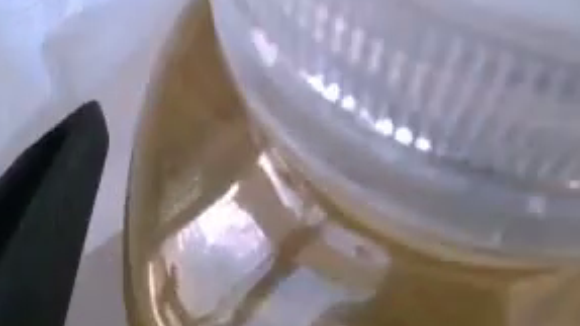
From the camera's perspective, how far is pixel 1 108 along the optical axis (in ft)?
0.765

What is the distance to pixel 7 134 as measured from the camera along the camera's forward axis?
0.226m

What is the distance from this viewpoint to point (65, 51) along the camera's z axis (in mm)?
242

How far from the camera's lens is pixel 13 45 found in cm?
24.9
